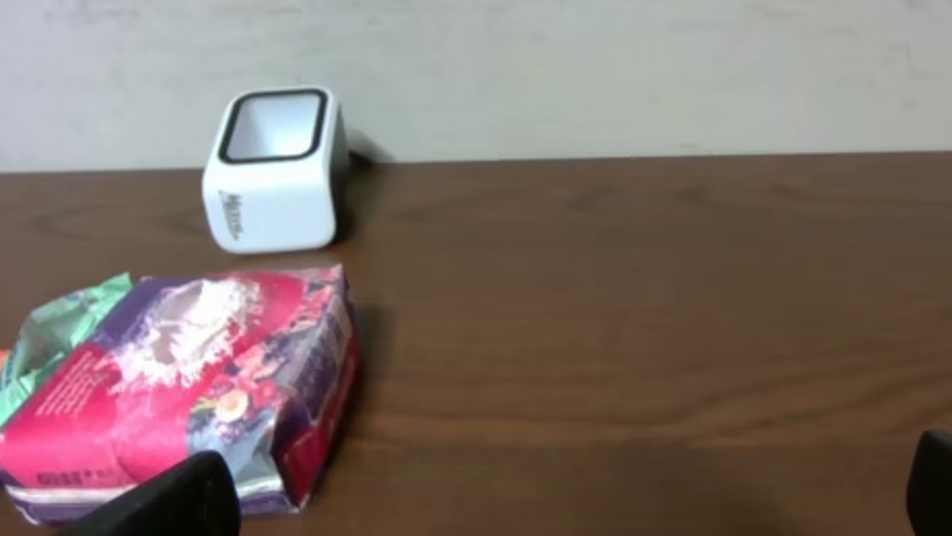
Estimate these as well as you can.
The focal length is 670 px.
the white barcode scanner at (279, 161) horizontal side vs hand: left
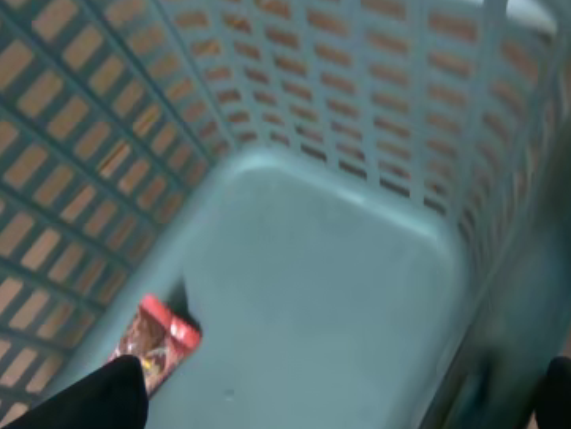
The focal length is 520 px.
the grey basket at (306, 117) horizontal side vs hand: left
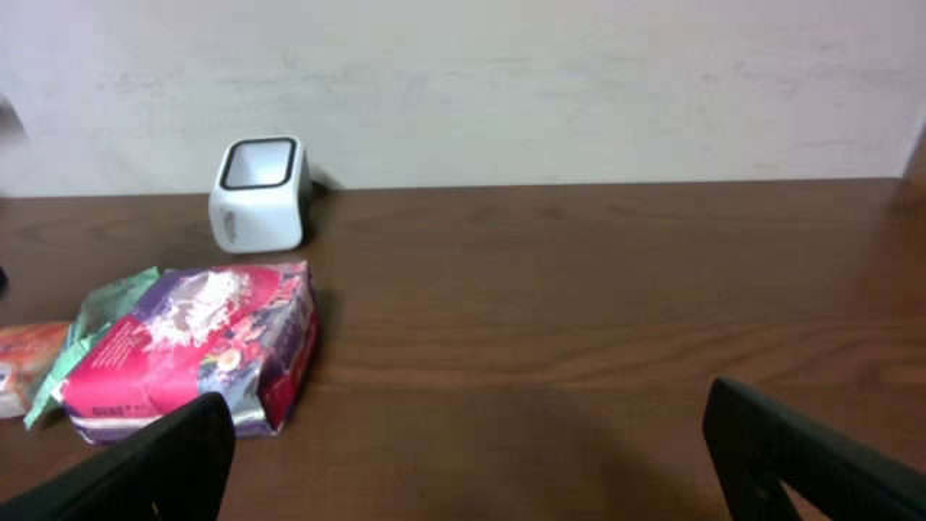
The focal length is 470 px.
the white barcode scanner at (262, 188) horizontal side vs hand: left
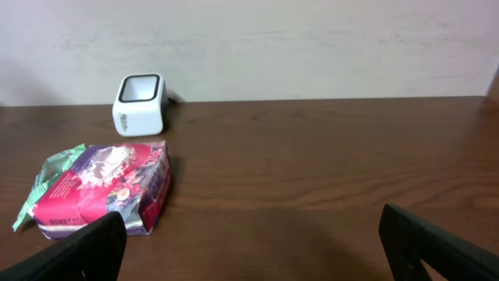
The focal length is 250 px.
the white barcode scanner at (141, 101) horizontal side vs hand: left
